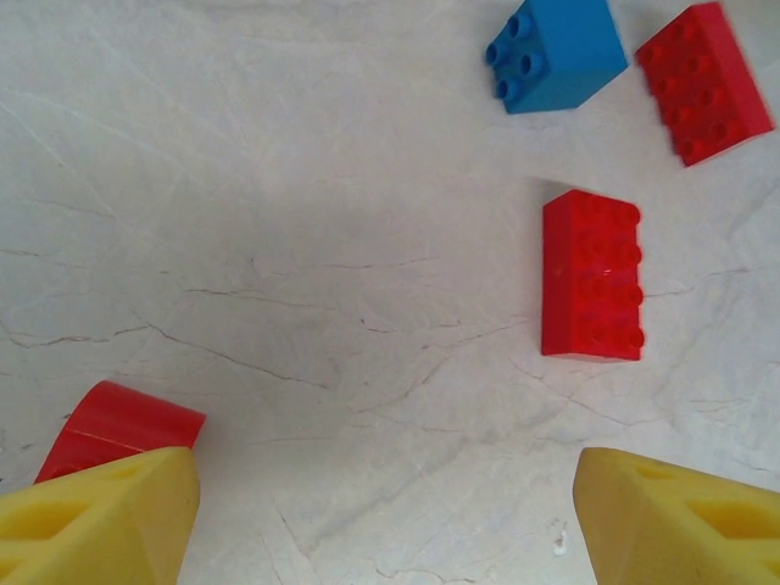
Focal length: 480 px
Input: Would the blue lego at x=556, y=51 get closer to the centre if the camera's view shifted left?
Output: no
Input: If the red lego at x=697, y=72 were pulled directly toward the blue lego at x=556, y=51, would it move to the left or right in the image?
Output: left
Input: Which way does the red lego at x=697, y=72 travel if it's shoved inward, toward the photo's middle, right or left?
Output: left
